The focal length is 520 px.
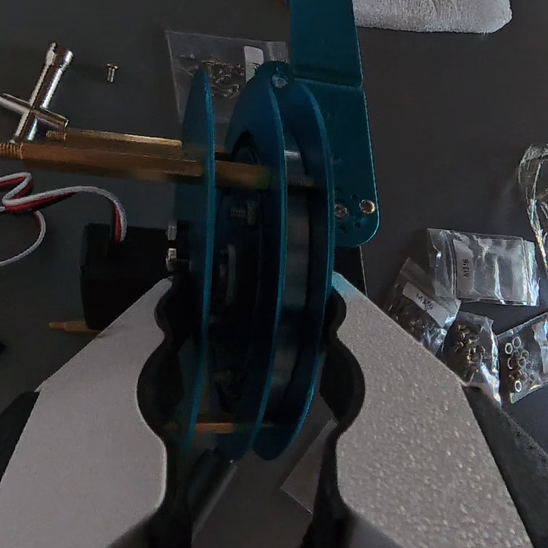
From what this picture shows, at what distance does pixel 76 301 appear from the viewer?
21.1cm

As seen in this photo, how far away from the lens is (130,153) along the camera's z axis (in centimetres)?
12.7

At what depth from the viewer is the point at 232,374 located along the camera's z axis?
0.146 metres

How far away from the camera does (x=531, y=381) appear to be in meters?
0.310

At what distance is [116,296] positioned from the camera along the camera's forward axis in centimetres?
16.1

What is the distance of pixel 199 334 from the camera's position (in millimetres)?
126

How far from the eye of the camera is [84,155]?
12.2 centimetres
